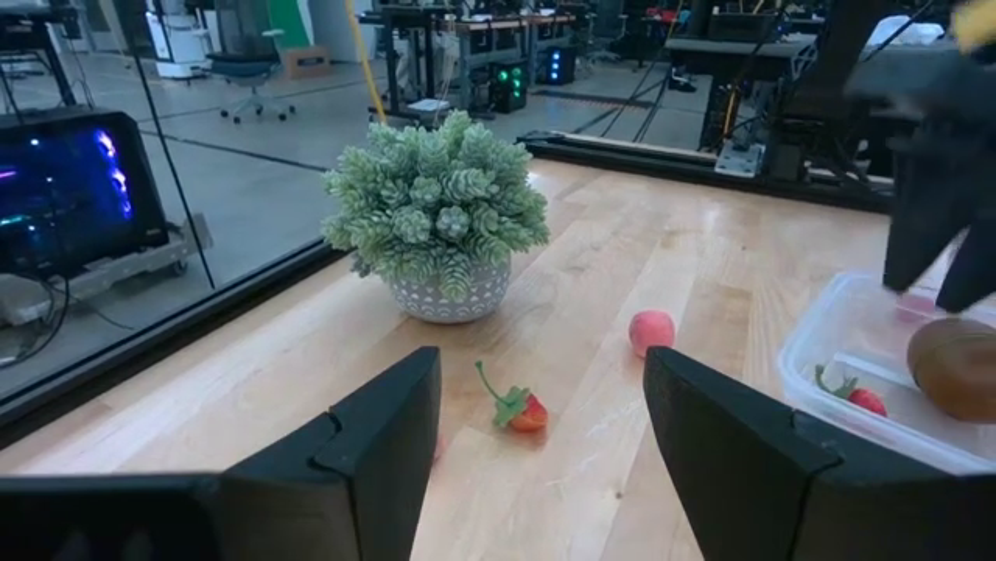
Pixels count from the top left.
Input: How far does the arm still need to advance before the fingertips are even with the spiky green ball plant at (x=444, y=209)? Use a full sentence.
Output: Along the tool axis, the spiky green ball plant at (x=444, y=209) sits beyond the tool tip by 20.6 centimeters.
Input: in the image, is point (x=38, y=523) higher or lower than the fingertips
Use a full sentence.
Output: Point (x=38, y=523) is lower in the image.
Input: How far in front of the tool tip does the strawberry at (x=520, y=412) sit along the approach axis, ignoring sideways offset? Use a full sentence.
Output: The approach depth from the fingertips to the strawberry at (x=520, y=412) is about 14.1 centimeters.
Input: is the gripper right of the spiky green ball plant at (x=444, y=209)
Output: Yep
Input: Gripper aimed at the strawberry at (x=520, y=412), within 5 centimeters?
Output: Nope
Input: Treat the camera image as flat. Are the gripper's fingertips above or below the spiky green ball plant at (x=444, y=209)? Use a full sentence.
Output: The gripper's fingertips appear below the spiky green ball plant at (x=444, y=209) in the camera image.
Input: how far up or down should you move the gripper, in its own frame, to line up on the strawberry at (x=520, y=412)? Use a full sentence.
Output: In gripper coordinates, the vertical correction needed to align with the strawberry at (x=520, y=412) is 10.5 centimeters down.
